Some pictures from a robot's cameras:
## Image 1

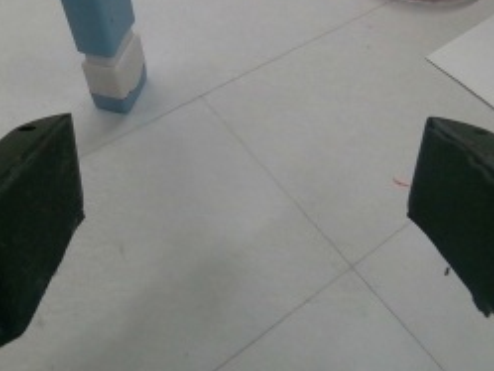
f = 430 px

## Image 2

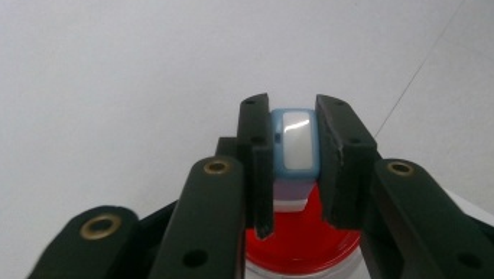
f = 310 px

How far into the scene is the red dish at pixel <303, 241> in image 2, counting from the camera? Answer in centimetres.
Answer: 13.5
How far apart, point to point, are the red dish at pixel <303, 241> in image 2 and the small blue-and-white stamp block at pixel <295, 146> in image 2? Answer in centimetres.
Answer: 5.5
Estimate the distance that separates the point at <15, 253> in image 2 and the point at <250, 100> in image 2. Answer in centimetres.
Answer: 13.9
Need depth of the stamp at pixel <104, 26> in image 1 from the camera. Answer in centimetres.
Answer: 13.8
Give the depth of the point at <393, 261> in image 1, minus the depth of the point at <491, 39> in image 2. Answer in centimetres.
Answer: -4.3
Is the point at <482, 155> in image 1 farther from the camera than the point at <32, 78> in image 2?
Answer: No
